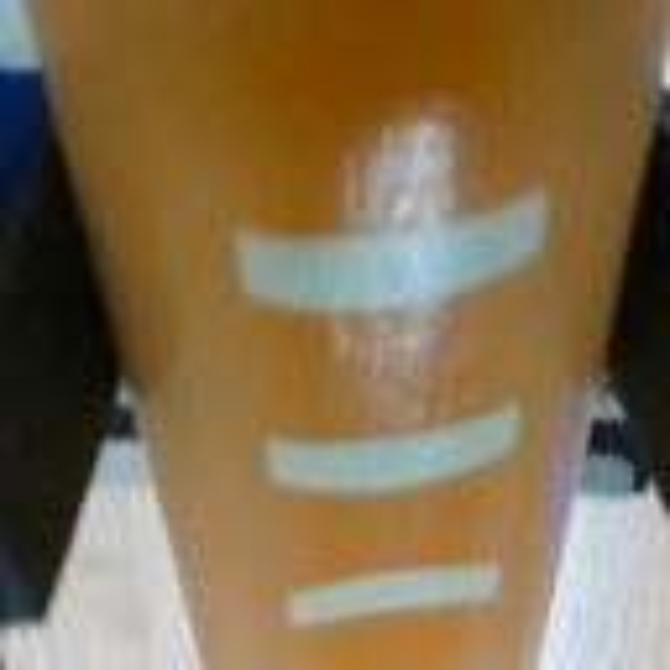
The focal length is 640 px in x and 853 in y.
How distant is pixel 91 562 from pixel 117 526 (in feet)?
0.079

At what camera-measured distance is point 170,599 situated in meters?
0.354

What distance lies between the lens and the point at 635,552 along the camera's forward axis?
1.134 ft

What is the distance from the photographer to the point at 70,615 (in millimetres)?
358

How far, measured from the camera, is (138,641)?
36.4 cm

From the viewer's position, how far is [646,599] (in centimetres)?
35.7

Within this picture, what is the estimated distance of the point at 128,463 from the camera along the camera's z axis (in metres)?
0.302

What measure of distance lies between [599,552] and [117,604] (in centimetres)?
26.0

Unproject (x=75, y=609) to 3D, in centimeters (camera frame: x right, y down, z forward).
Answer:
(-14.2, 11.3, 35.6)

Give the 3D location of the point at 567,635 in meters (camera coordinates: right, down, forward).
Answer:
(0.130, 0.127, 0.366)

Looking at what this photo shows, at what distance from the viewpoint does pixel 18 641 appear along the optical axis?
359 mm

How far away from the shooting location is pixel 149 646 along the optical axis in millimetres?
366
